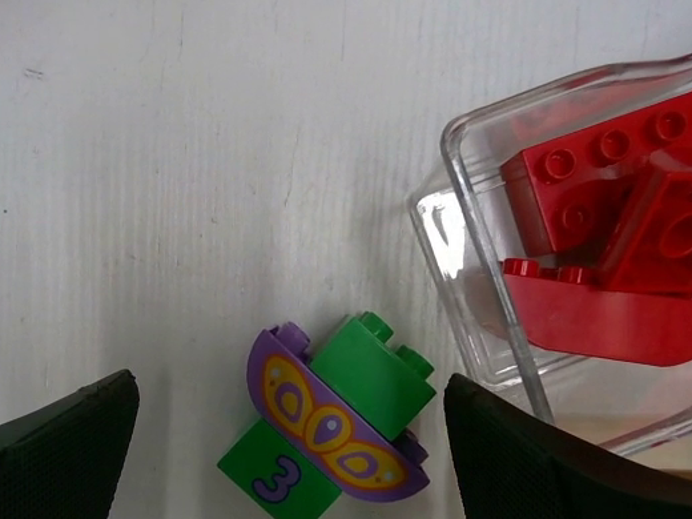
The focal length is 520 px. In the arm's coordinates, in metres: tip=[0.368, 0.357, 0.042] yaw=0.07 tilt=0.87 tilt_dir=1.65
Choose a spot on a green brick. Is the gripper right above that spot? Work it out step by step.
Green brick: pixel (249, 462)
Where the gripper would land: (288, 385)
Error right in the image ≈ -0.011 m
Error up in the image ≈ -0.022 m
Image right, in the arm's axes = (cos(yaw), sin(yaw)) = (cos(0.07), sin(0.07)) = (0.998, 0.070)
Image up, in the arm's axes = (-sin(yaw), cos(yaw)) = (-0.070, 0.998)
Move = error right * image right + error up * image up = -0.011 * (0.998, 0.070) + (-0.022) * (-0.070, 0.998) = (-0.009, -0.023) m
Goal = tip + move = (0.368, 0.357) + (-0.009, -0.023) = (0.359, 0.334) m
Distance to move = sqrt((-0.009)^2 + (-0.023)^2) = 0.025 m
Lined up (within 0.02 m)? 0.025 >= 0.02, so no
